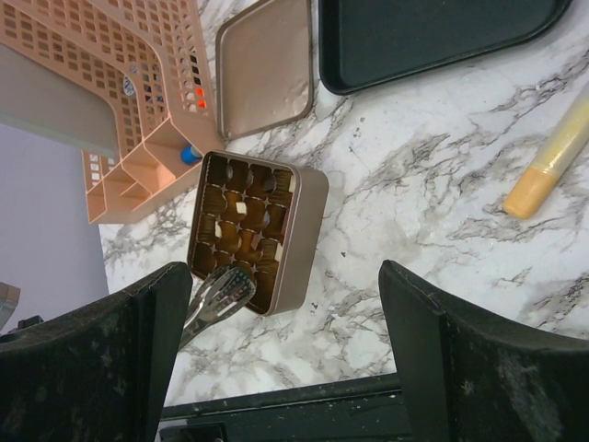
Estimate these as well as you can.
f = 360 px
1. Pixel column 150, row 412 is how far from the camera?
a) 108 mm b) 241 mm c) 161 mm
a
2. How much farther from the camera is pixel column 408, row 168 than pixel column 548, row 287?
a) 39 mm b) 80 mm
b
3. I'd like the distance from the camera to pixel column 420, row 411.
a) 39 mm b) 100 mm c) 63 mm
b
